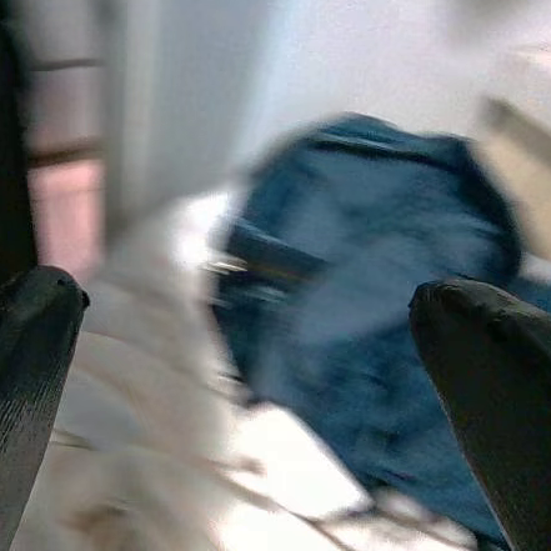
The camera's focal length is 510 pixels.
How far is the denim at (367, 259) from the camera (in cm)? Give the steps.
Physical span ≈ 19.2 cm
Endpoints: (354, 473), (377, 120)
Span in pixels = sqrt((377 - 354)^2 + (473 - 120)^2) = 354 px
Depth = focal length * physical span / span in pixels = 510 * 19.2 / 354 = 27.7 cm
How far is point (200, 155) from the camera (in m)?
0.307
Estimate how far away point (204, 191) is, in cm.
31.5
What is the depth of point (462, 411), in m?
0.084
